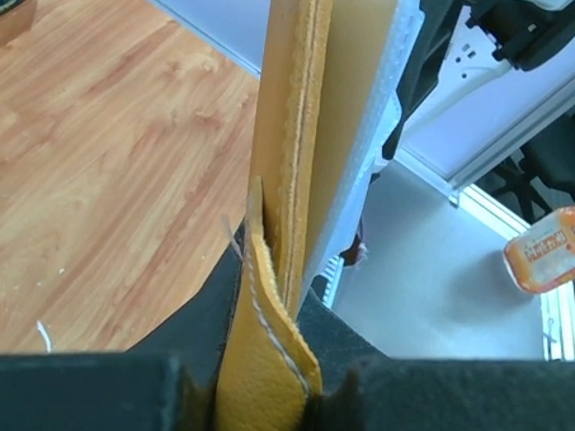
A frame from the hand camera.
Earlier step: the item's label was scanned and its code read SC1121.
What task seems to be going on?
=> Handling a stitched leather-like item
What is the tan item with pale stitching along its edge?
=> A leather-like case or pouch
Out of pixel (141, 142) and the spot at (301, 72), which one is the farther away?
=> pixel (141, 142)
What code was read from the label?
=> The code read from the label was SC1121.
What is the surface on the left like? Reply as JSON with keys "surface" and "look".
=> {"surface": "tabletop", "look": "light brown wood grain"}
